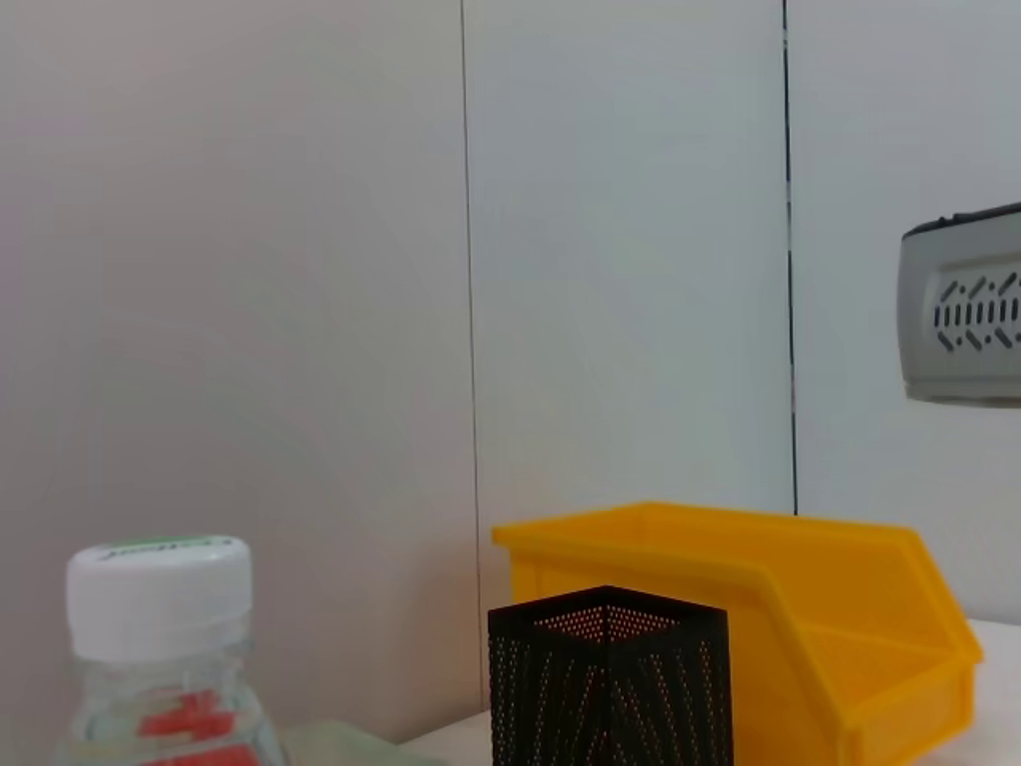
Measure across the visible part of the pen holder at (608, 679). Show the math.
Actual size ~ 9.5 cm
Edges: (490, 675), (729, 675)
Size in the image = 729 - 490 = 239 px
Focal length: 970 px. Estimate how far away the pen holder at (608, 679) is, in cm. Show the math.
Distance = focal length * actual size / size in the image = 970 * 9.5 / 239 = 38.6 cm
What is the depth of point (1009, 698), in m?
0.594
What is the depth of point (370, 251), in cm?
55.9
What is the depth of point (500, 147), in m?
0.636
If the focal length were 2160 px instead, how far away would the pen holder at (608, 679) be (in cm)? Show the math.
Distance = focal length * actual size / size in the image = 2160 * 9.5 / 239 = 85.9 cm
